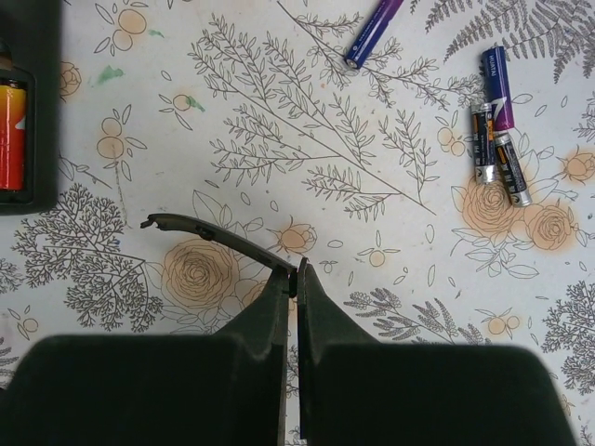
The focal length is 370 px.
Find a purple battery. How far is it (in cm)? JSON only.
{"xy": [495, 58], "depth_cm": 18.8}
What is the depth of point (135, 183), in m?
0.184
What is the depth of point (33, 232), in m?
0.181
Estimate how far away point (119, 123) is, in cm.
17.9
